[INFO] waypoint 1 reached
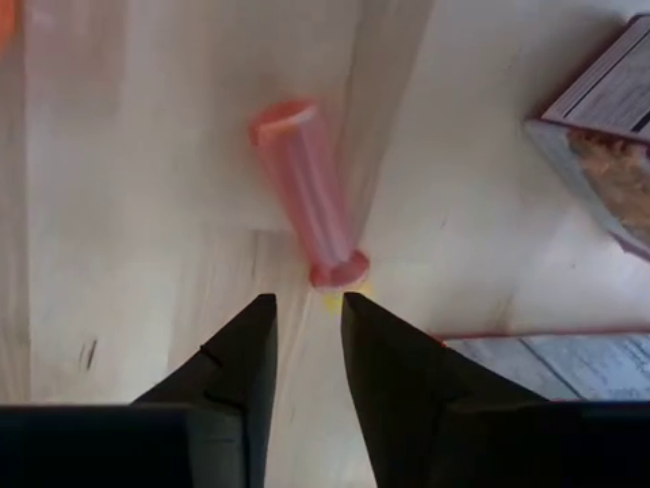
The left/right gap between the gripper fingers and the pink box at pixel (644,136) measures eight centimetres to the right.
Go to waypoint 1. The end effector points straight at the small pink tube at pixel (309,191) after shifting zero centimetres to the left and two centimetres up.
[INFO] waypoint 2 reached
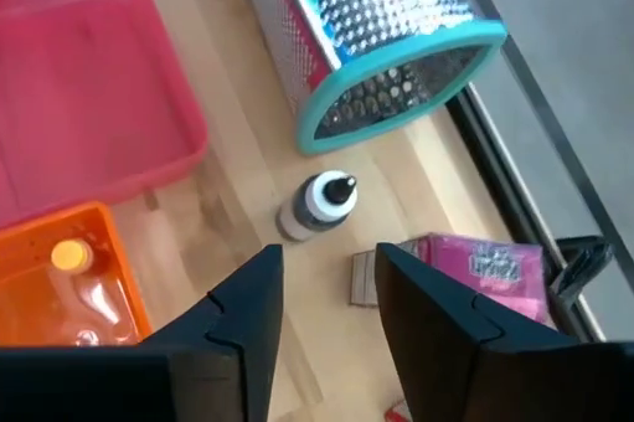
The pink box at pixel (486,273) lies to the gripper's right.
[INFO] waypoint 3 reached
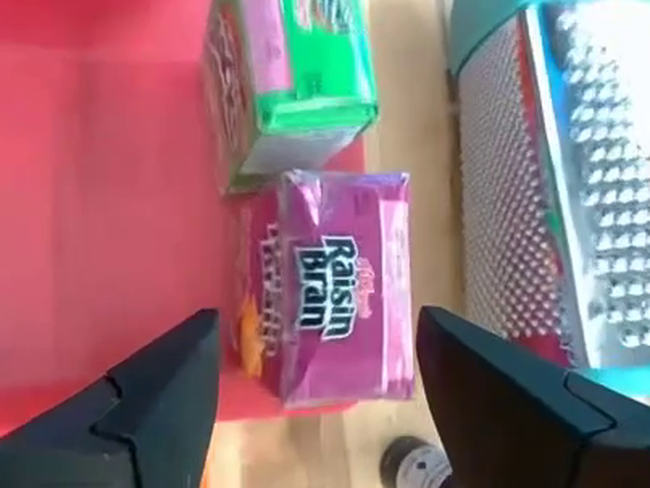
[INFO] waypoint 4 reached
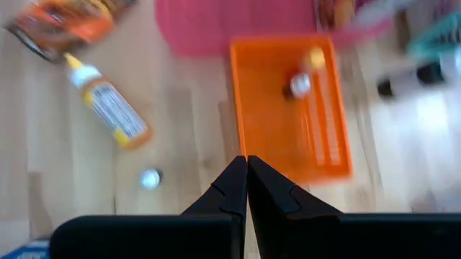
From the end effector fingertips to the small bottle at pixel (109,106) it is eighteen centimetres.
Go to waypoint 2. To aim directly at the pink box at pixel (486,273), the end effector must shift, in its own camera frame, down.
